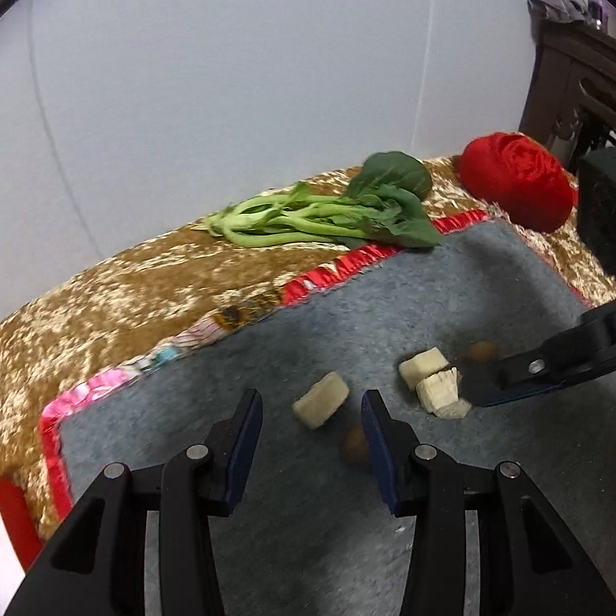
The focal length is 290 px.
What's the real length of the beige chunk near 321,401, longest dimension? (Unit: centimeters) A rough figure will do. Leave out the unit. 3
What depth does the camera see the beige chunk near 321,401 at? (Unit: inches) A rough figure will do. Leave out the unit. 5
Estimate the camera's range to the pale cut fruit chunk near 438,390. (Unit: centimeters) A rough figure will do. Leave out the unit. 14
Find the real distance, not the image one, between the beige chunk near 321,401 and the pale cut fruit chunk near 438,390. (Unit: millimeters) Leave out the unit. 59
